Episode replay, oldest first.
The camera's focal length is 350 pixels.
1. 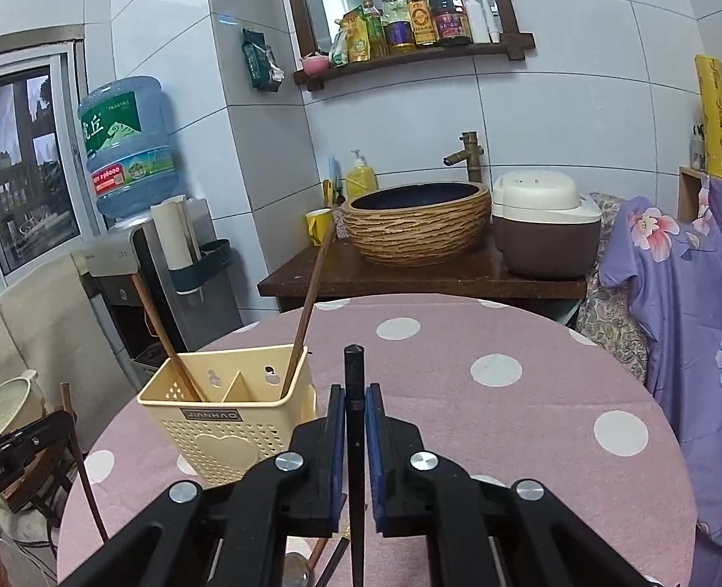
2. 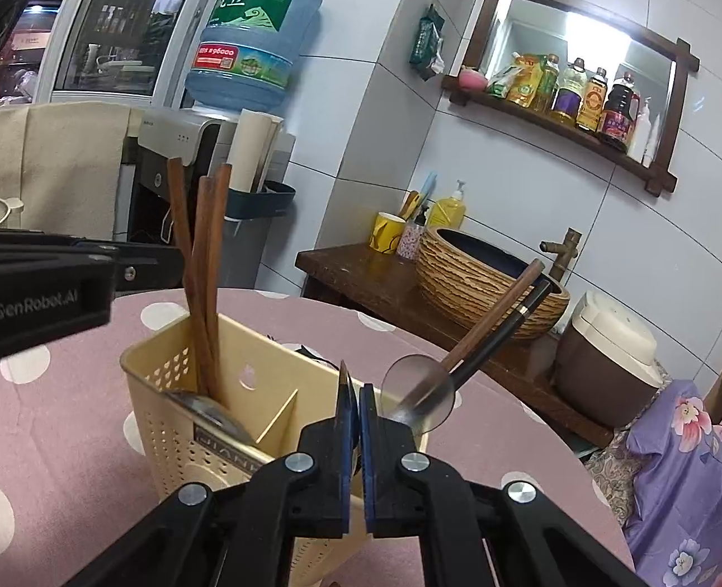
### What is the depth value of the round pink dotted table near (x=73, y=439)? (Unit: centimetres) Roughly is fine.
20

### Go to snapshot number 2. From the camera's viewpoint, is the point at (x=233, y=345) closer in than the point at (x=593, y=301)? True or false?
True.

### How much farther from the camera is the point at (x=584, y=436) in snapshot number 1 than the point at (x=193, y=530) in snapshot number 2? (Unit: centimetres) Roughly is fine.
24

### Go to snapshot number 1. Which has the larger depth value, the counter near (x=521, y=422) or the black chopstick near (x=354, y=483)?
counter

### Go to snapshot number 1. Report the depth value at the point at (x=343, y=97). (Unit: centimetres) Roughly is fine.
102

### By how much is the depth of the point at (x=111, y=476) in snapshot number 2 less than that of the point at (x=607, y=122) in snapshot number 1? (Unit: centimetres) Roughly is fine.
57

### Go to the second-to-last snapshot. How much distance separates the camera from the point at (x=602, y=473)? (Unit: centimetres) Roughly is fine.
24

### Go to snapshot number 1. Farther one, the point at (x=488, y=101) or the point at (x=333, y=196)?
point at (x=333, y=196)

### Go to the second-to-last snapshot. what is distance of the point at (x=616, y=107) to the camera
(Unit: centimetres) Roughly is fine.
72

